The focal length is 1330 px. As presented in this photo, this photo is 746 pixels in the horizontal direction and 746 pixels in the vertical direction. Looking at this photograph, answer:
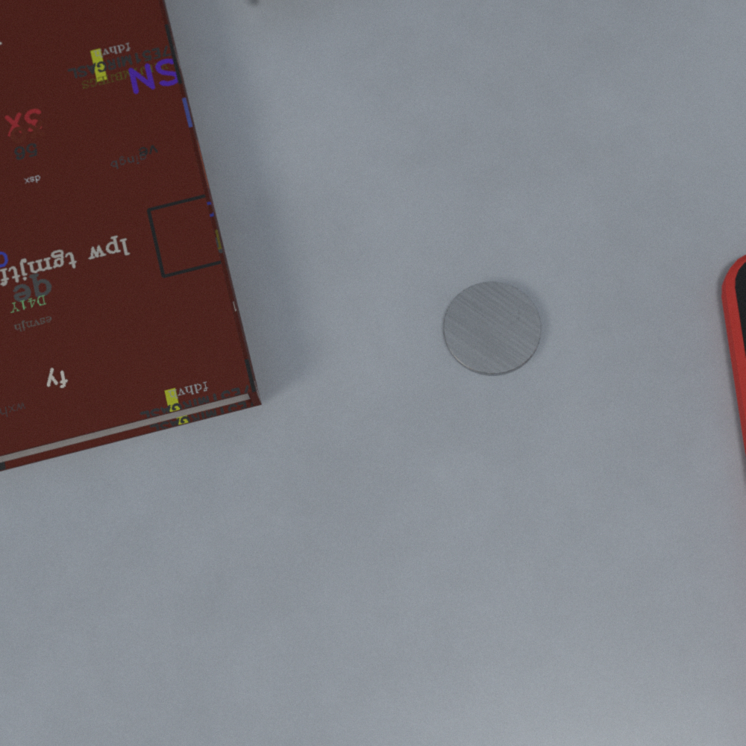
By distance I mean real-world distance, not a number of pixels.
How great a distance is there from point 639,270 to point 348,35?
10.5 centimetres

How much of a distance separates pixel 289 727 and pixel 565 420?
4.02 inches

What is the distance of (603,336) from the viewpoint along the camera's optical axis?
34.4cm

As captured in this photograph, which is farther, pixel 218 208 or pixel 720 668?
pixel 218 208

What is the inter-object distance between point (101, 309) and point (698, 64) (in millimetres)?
175

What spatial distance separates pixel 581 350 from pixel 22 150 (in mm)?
155

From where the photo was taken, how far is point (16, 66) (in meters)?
0.357

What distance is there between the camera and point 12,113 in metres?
0.353

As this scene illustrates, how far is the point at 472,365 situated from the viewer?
340 millimetres

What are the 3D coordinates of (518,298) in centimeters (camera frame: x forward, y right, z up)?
(34.5, 3.8, 1.9)

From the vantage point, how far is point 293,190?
359 mm

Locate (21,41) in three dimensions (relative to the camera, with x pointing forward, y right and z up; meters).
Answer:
(0.360, -0.095, 0.090)

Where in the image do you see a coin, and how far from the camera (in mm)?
(491,328), 343 mm

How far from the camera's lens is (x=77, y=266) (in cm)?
34.0

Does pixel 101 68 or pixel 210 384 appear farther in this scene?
pixel 101 68

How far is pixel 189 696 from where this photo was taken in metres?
0.321

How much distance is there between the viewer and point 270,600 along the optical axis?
327 millimetres
